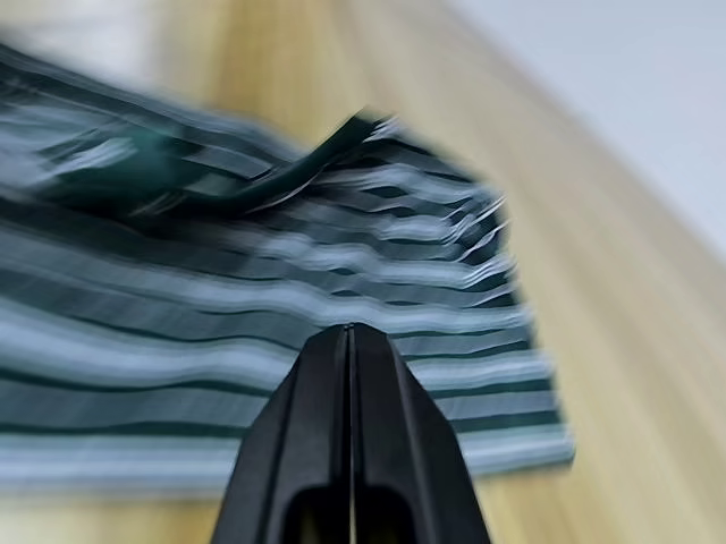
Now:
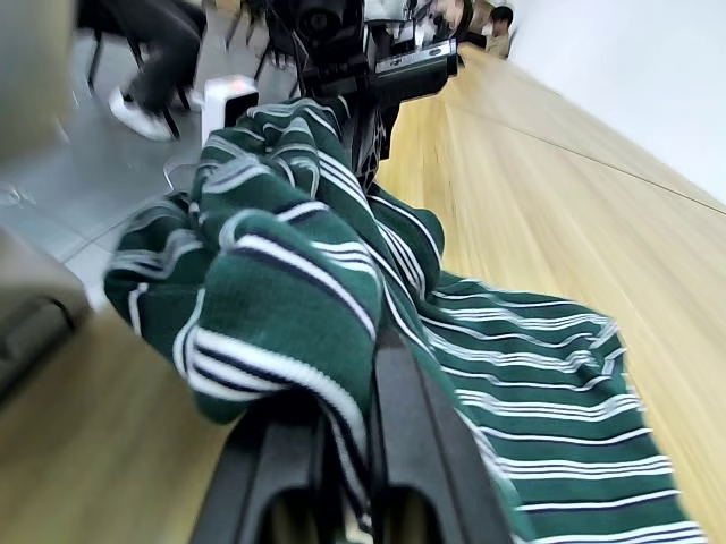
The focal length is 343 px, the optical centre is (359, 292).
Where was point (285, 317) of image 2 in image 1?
moved
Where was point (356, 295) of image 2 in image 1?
moved
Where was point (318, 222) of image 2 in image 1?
moved
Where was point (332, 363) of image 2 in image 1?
moved
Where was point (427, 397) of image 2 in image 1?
on the gripper
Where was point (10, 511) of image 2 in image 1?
out of view
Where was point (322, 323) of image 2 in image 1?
moved
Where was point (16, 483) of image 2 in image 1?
out of view
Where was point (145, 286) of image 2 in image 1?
out of view
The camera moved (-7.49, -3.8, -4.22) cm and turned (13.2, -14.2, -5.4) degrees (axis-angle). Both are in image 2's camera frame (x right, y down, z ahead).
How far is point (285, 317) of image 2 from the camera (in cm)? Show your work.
In image 1: it moved, so can't triangulate
Estimated depth ≈ 5.9 cm
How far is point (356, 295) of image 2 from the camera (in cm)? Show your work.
In image 1: it moved, so can't triangulate
Estimated depth ≈ 6.9 cm
